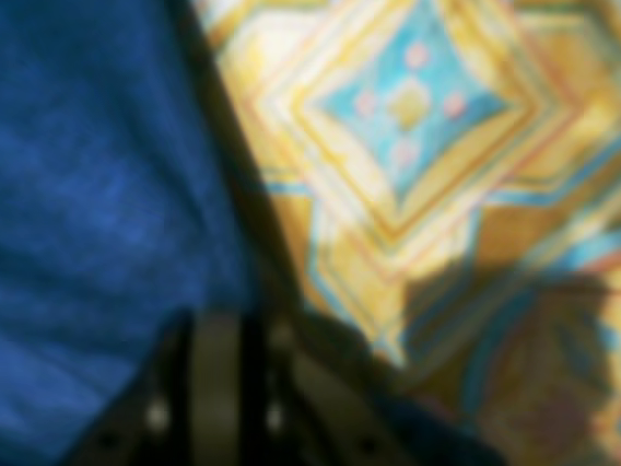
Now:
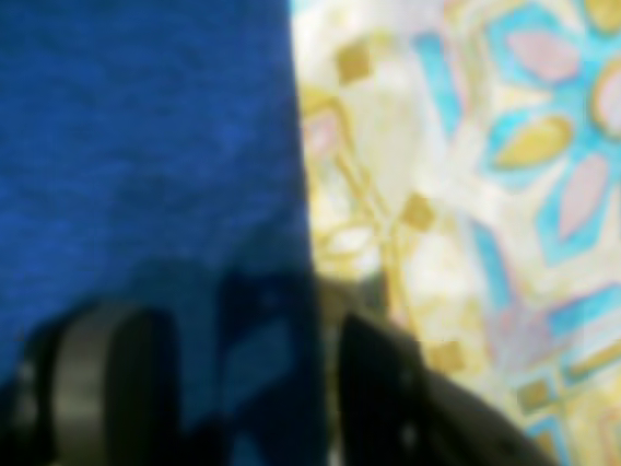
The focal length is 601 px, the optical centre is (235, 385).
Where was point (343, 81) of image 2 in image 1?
out of view
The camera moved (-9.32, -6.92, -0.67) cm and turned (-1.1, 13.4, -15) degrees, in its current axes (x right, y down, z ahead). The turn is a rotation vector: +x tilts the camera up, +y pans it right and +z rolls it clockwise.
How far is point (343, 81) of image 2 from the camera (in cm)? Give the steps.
Same point in image 1: out of view, so can't triangulate
Depth ≈ 12.0 cm
